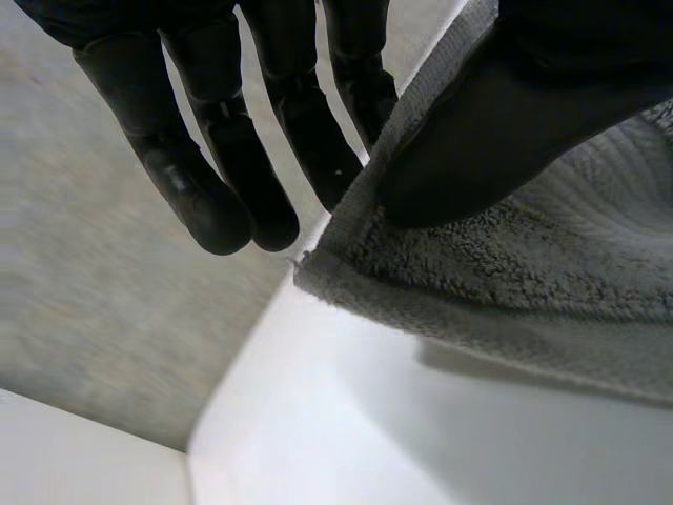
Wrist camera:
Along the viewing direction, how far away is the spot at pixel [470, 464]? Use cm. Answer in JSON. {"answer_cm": 21.7}
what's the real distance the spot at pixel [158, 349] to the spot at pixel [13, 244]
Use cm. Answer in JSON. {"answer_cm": 20.7}
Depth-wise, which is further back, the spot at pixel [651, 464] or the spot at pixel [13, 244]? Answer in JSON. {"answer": "spot at pixel [13, 244]"}
